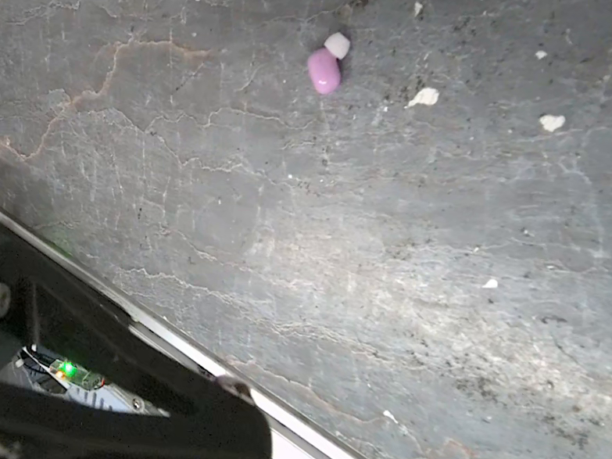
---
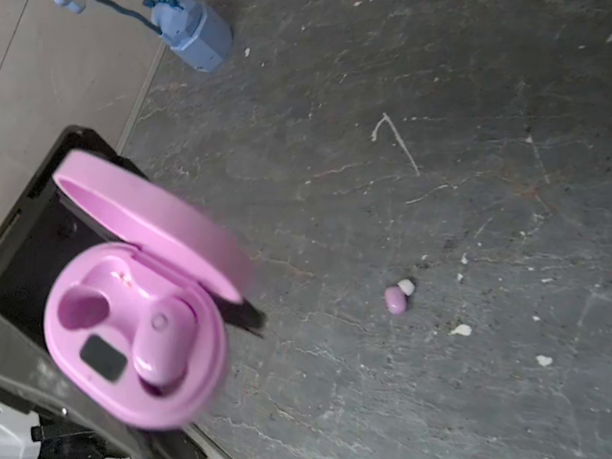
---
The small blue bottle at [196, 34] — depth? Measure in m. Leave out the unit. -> 0.620
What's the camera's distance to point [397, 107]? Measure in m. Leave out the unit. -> 0.532
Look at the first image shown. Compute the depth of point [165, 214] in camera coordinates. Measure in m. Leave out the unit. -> 0.372
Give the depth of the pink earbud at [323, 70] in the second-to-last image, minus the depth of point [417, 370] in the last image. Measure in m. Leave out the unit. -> -0.157
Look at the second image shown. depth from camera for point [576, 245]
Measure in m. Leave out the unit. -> 0.436
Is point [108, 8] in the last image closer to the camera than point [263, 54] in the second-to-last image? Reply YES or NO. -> NO
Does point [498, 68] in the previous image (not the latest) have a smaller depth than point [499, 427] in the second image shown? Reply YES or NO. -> YES
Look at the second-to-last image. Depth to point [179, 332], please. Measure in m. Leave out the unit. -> 0.385
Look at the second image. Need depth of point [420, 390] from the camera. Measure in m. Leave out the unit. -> 0.447
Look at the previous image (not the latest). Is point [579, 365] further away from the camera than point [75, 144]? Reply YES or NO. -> NO
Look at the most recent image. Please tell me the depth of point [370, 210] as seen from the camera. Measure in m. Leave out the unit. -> 0.512
